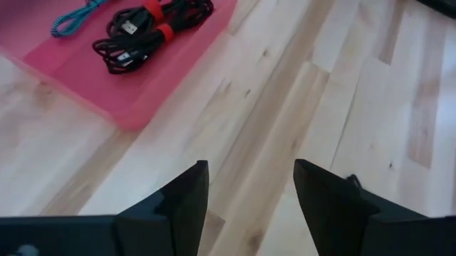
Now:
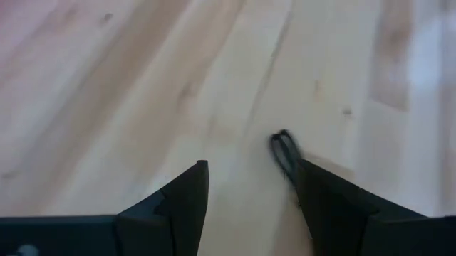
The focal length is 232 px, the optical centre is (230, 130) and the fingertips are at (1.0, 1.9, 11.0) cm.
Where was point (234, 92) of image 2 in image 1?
[322, 147]
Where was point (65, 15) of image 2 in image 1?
[225, 89]
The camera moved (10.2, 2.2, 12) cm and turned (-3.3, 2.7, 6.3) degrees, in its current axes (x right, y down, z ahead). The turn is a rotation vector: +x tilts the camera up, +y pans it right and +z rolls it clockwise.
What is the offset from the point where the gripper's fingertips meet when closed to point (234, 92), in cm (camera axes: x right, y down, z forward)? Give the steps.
In image 1: (322, 147)
Lens distortion: small
With the camera's turn undone = (322, 147) rotated by (3.3, -2.7, -6.3) degrees = (310, 124)
Disparity in x = 310 - 234 = 76 px
Pixels from centre = 310 - 230 = 80 px
Depth = (focal length · move right - pixels from centre · move ahead) / disparity = (232 · 10.2 - 80 · 12) / 76 = (2366.4 - 960) / 76 = 1406.4 / 76 = 18.5 cm
Right of the camera = (x - centre x) · depth / focal length = (234 - 230) · 18.5 / 232 = 0.3 cm
Down from the camera = (y - centre y) · depth / focal length = (92 - 130) · 18.5 / 232 = -3.0 cm
From the fingertips = (right, down, depth) - fingertips = (0.3, -3.0, 18.5) - (1.0, 1.9, 11.0) = (-0.7, -4.9, 7.5) cm
Between the fingers? no
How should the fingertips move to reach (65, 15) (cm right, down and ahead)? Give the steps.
In image 1: (225, 89)
Lens distortion: small
With the camera's turn undone = (225, 89) rotated by (3.3, -2.7, -6.3) degrees = (209, 76)
Disparity in x = 209 - 65 = 144 px
Pixels from centre = 209 - 230 = -21 px
Depth = (focal length · move right - pixels from centre · move ahead) / disparity = (232 · 10.2 - (-21) · 12) / 144 = (2366.4 - (-252)) / 144 = 2618.4 / 144 = 18.2 cm
Right of the camera ≈ -13.1 cm
Down from the camera ≈ -9.2 cm
From the fingertips = (right, down, depth) - fingertips = (-13.1, -9.2, 18.2) - (1.0, 1.9, 11.0) = (-14.1, -11.1, 7.2) cm
Between the fingers? no
